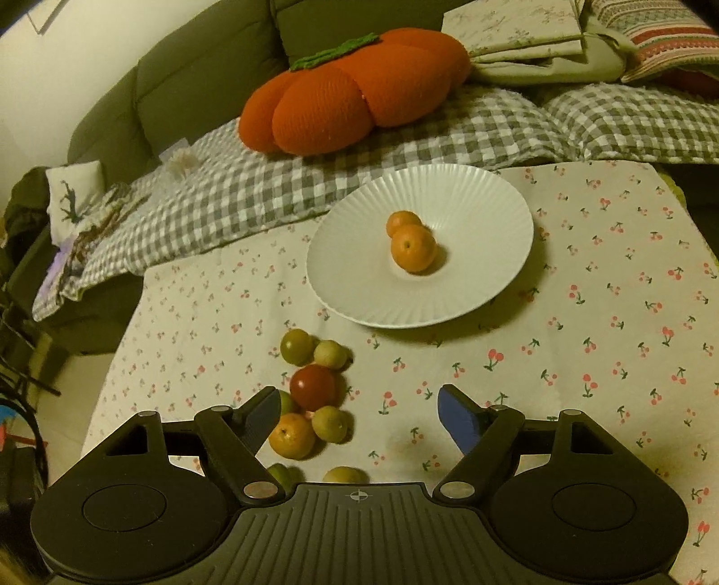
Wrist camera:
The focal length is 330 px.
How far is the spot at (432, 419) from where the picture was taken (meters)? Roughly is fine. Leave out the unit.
0.23

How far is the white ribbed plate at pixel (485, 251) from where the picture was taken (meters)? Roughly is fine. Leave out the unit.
0.28

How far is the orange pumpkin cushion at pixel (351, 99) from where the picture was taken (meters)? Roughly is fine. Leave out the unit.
0.33

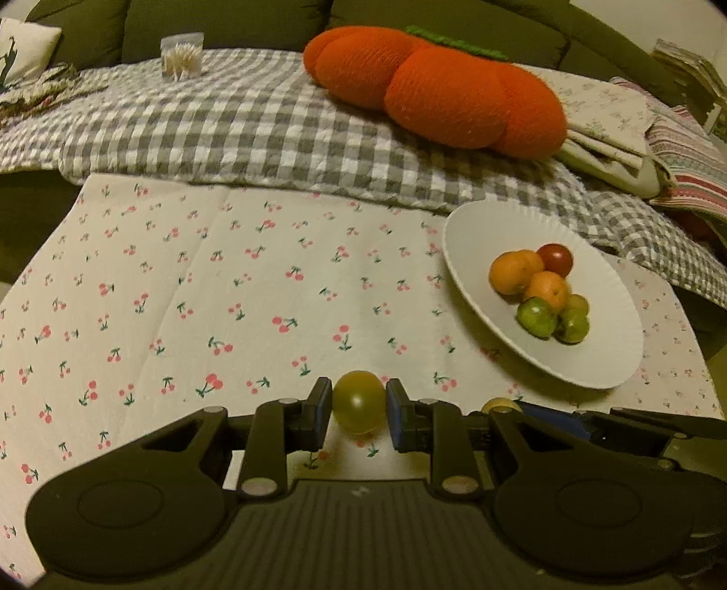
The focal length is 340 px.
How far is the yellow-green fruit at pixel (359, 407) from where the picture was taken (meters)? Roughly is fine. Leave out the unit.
0.15

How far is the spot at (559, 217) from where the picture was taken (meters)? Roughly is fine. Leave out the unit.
0.36

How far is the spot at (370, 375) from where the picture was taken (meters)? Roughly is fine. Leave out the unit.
0.16

